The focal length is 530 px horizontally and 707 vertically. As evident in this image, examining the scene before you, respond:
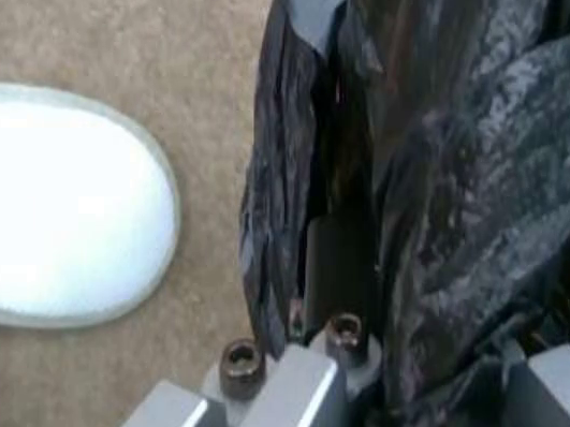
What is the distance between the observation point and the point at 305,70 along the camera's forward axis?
0.471ft

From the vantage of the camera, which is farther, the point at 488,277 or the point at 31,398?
the point at 31,398

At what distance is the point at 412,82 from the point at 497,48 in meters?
0.017

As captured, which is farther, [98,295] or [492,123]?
[98,295]

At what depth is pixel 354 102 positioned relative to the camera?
133mm

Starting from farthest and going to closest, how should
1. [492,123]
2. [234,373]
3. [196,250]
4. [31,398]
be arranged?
[196,250], [31,398], [234,373], [492,123]

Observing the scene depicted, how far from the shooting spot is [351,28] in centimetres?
13.0

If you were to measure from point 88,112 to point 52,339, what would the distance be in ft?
0.364

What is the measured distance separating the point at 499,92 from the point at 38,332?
1.065 ft

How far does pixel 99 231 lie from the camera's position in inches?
13.54

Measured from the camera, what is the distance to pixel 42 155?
33.0 cm

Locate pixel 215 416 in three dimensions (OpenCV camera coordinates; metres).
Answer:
(-0.013, 0.029, 0.102)

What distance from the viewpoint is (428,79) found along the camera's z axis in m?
0.099

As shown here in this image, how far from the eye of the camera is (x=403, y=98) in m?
0.104

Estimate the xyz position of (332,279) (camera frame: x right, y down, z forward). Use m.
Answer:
(0.012, 0.012, 0.130)

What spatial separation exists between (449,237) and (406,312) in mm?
14

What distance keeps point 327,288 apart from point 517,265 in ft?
0.153

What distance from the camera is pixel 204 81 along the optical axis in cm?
43.3

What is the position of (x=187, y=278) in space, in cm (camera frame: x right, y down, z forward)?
(-7.0, 3.5, 39.1)

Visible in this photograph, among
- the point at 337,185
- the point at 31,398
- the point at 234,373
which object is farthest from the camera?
the point at 31,398

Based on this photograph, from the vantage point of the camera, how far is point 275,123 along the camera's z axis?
160mm

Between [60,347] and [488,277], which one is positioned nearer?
[488,277]

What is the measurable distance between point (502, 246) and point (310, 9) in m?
0.079
